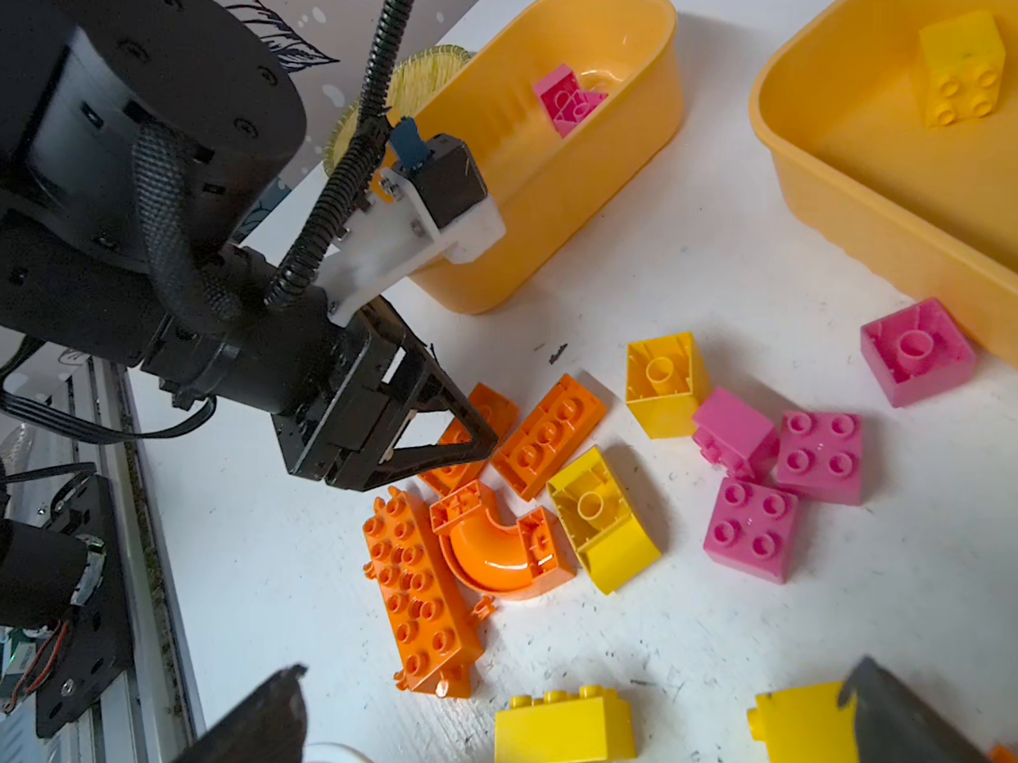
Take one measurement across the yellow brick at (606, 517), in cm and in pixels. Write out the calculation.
Actual size ≈ 3.2 cm
Opposite edges: (569, 540), (629, 504)
Size in pixels = √((629 - 569)² + (540 - 504)²) = 70 px
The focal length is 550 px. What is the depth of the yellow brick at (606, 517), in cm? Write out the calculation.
Distance = focal length × actual size / size in pixels = 550 × 3.2 / 70 = 25.1 cm
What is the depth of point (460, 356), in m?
0.378
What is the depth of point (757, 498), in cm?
23.2
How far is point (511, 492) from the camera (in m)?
0.309
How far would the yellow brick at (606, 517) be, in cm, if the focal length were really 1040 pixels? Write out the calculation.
Distance = focal length × actual size / size in pixels = 1040 × 3.2 / 70 = 47.5 cm
